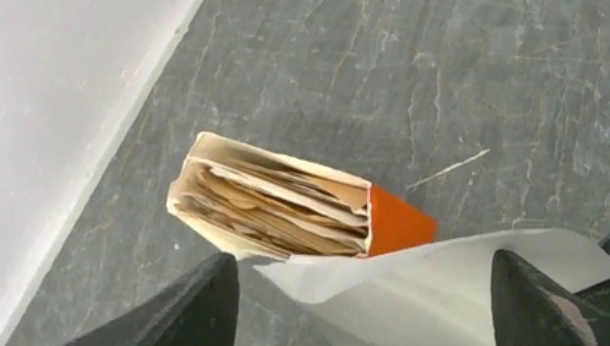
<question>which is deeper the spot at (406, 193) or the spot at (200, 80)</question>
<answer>the spot at (200, 80)</answer>
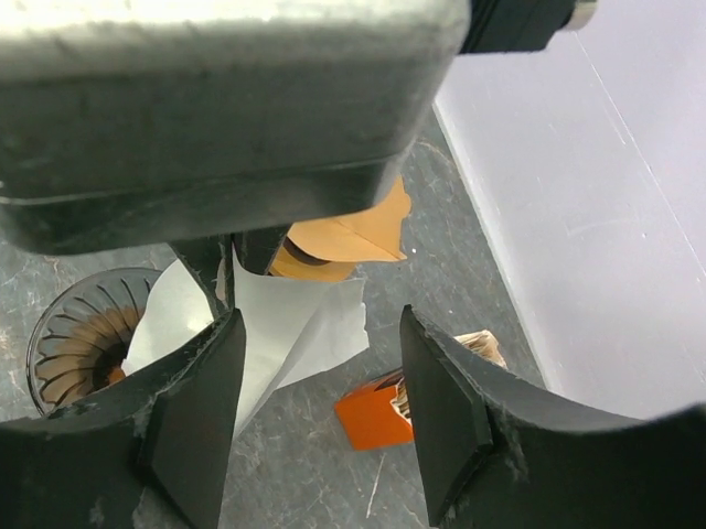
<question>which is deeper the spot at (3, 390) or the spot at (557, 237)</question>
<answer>the spot at (557, 237)</answer>
